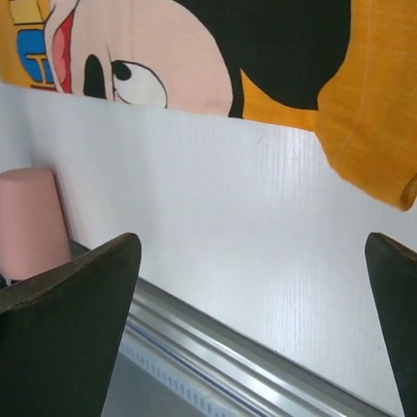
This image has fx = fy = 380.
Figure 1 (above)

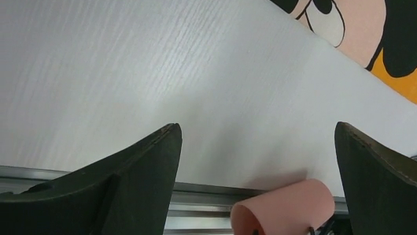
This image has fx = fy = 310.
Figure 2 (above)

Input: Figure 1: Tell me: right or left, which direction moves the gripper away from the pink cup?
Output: Right
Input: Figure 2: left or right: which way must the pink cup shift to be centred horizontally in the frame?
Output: Left
